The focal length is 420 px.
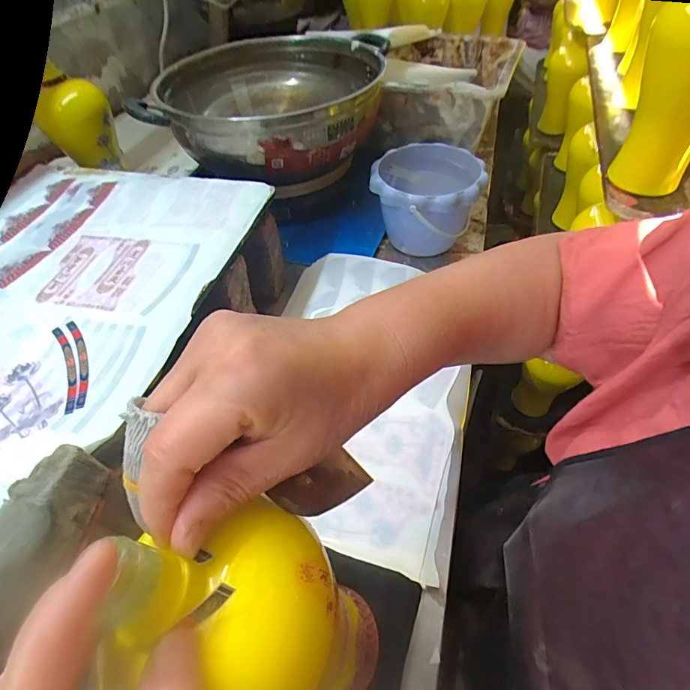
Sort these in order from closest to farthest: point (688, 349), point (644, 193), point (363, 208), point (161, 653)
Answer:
point (161, 653), point (688, 349), point (644, 193), point (363, 208)

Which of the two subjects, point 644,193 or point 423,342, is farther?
point 644,193

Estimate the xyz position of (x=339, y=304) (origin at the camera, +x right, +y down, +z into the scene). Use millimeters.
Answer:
(-8, -58, 594)

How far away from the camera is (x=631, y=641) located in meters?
0.182

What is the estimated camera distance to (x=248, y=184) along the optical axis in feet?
1.744

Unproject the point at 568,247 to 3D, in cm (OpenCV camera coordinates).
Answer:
(15.6, -6.8, 29.5)

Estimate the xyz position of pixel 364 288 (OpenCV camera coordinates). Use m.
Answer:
(0.028, -0.081, 0.600)

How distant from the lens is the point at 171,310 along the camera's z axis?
1.306ft

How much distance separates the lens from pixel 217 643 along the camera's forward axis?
14.8 centimetres

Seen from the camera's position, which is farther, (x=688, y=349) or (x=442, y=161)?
(x=442, y=161)

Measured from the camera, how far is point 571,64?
43.86 inches

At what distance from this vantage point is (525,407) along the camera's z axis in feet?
2.731

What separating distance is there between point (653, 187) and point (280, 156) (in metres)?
0.431

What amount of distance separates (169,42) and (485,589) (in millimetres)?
1342

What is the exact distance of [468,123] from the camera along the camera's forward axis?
789 millimetres

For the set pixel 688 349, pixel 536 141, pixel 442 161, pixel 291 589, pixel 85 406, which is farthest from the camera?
pixel 536 141

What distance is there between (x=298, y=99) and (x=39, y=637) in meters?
0.765

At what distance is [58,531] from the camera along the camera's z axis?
10.73 inches

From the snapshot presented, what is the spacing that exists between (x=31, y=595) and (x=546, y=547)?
0.307m

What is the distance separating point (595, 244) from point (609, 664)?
231mm

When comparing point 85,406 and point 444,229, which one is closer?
point 85,406

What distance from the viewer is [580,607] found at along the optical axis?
208 millimetres

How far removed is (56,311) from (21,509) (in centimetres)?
21.8
